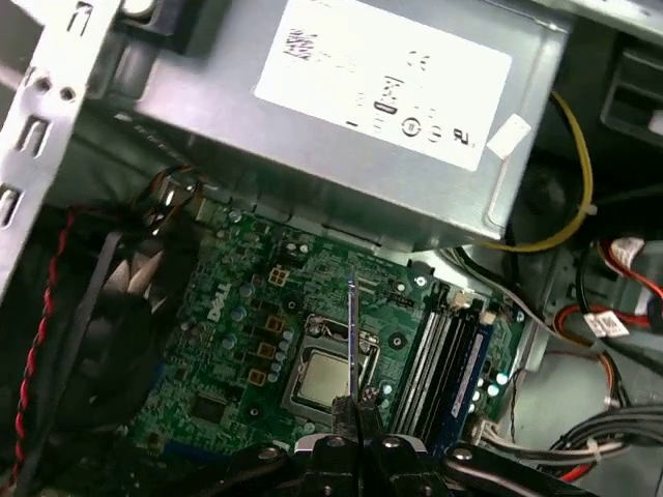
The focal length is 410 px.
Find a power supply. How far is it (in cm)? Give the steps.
Position in the image: (384, 92)
Endpoints: (166, 124), (538, 124)
Apparent size = 538 − 166 = 372 px
Actual size ≈ 12.6 cm
Depth = focal length × actual size ÷ apparent size = 410 × 12.6 ÷ 372 = 13.9 cm
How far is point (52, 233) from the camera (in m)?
0.13
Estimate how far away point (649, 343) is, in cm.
19.3
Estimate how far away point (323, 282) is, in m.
0.28
